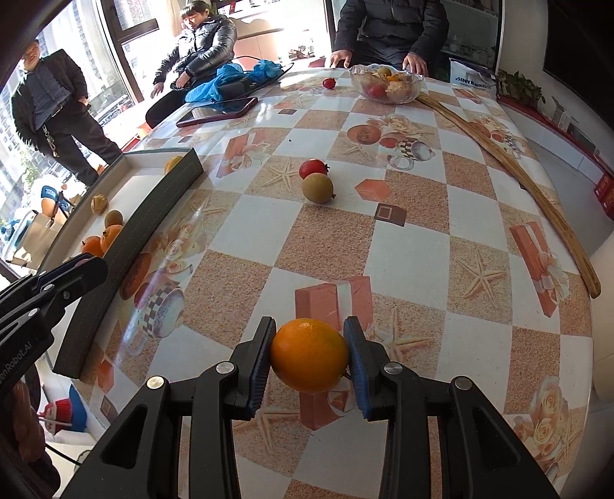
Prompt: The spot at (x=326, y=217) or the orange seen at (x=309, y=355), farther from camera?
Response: the spot at (x=326, y=217)

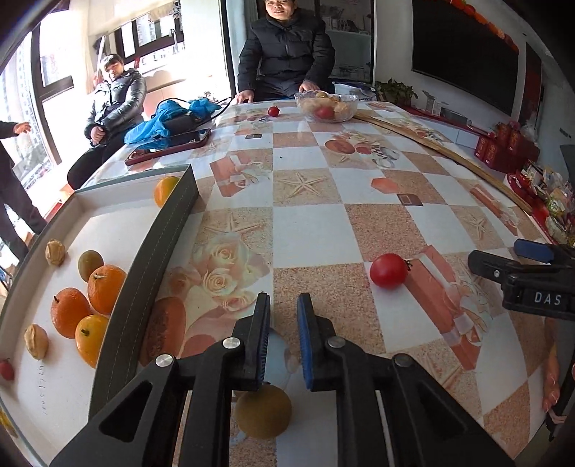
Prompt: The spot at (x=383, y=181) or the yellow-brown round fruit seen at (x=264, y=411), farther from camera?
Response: the spot at (x=383, y=181)

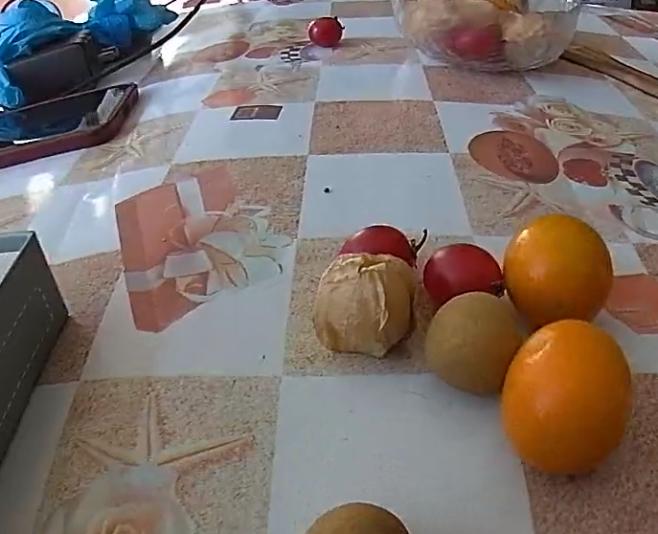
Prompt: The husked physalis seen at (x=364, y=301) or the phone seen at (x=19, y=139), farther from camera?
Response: the phone

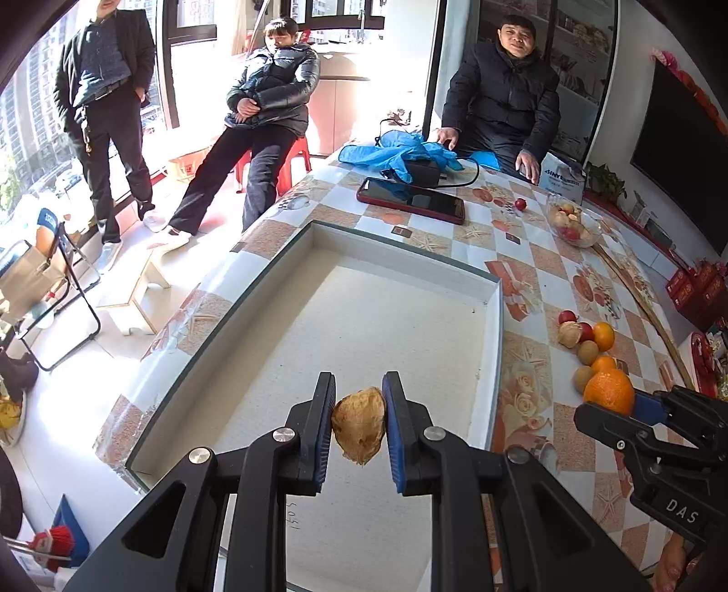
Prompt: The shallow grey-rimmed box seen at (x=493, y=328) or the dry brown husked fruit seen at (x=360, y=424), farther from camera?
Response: the shallow grey-rimmed box

